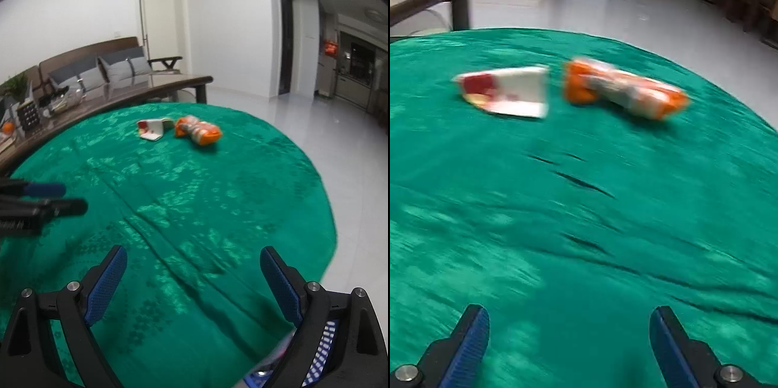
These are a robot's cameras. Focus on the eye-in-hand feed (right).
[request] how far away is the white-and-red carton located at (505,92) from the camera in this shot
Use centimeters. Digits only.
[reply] 25.6
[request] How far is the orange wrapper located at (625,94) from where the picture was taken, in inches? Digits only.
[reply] 10.1
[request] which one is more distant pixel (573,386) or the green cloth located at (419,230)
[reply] green cloth located at (419,230)
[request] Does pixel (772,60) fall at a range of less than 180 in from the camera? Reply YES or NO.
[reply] YES
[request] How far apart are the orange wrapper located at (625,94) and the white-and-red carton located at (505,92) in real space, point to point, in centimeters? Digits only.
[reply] 10.1
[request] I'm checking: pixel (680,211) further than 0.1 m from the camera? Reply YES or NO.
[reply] YES
